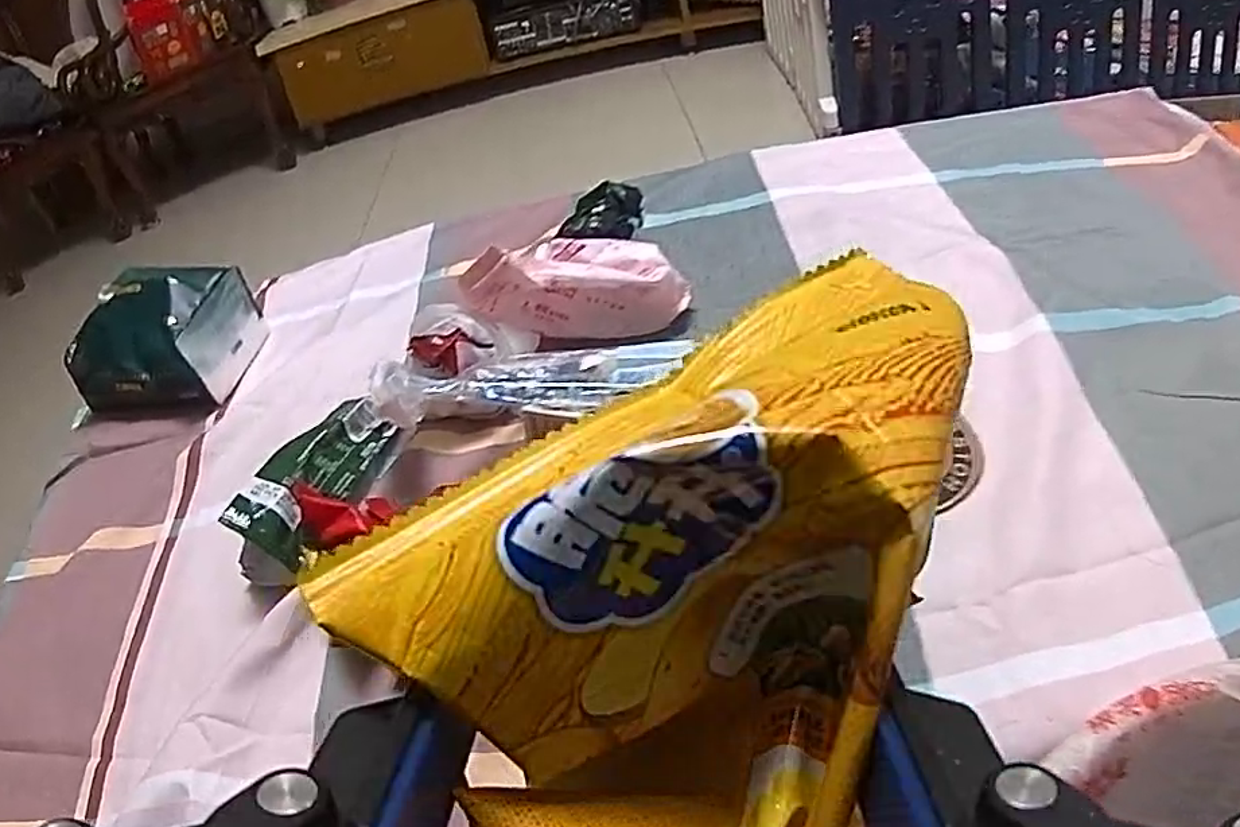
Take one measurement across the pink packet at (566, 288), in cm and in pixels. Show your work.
True span ≈ 13.8 cm
Edge pixels: (459, 288), (690, 288)
Span in pixels = 690 − 459 = 231 px
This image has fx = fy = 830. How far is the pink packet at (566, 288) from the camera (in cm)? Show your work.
Depth = focal length × true span / span in pixels = 830 × 13.8 / 231 = 49.6 cm
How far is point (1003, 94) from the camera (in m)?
1.567
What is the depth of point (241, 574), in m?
0.415
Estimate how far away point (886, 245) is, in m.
0.538
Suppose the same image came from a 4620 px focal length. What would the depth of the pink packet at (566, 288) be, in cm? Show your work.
Depth = focal length × true span / span in pixels = 4620 × 13.8 / 231 = 276.0 cm
